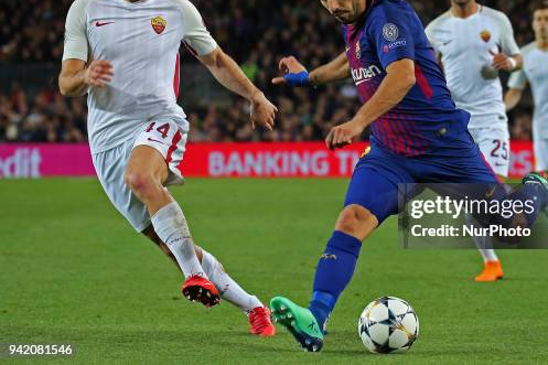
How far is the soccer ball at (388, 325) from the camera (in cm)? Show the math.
Edge pixels: (357, 325), (419, 325)
Actual size ≈ 31.8 cm
Size in the image = 419 - 357 = 62 px
Focal length ≈ 2340 px
Depth = focal length · actual size / size in the image = 2340 · 31.8 / 62 = 1200.2 cm
